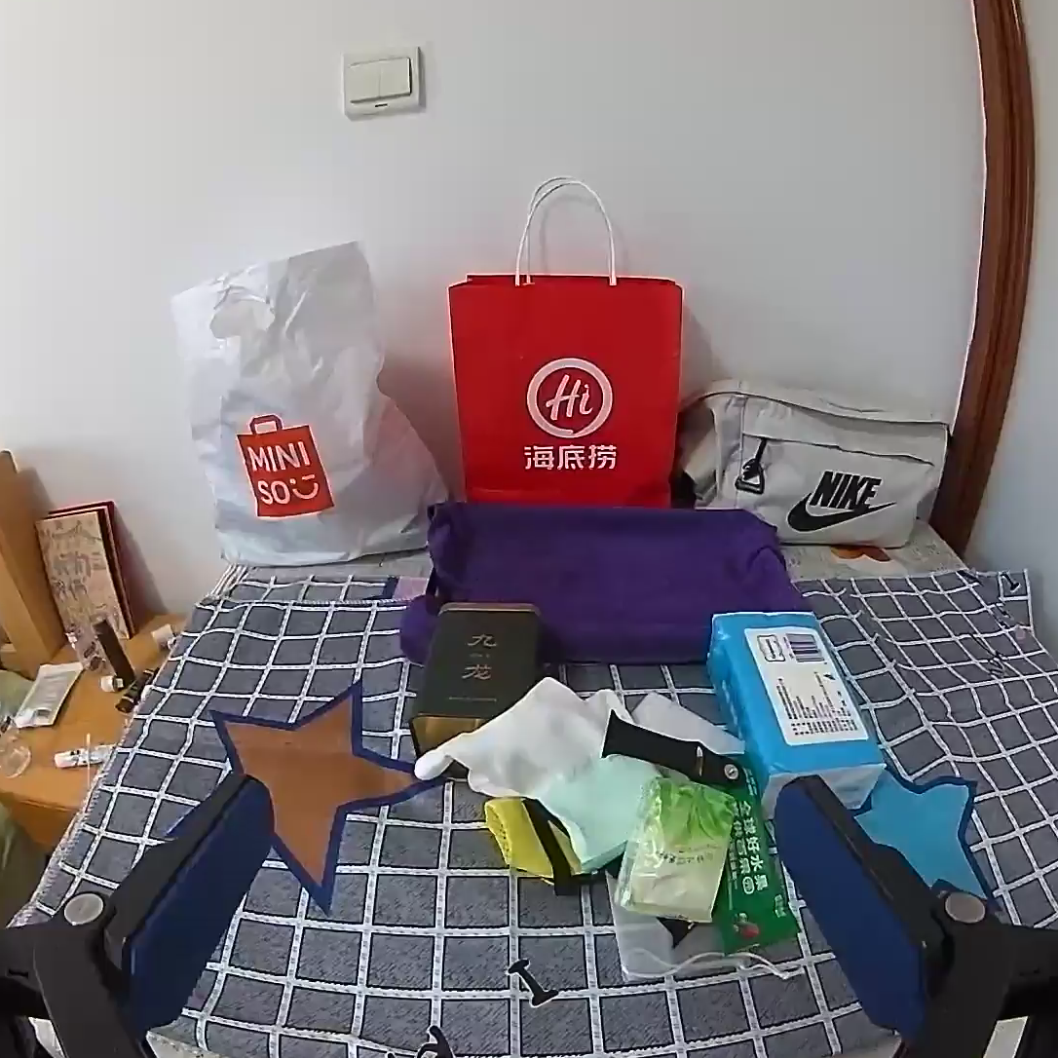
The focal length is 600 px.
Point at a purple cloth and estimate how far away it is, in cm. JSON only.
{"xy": [623, 585], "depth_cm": 57.6}
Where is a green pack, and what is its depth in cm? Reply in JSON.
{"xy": [754, 914], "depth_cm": 30.0}
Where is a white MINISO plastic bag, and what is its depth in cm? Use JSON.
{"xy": [316, 466], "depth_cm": 52.0}
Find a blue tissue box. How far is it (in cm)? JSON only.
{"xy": [780, 686], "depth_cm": 38.6}
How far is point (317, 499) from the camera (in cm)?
54.2
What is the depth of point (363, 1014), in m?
0.264
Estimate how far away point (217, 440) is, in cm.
52.5
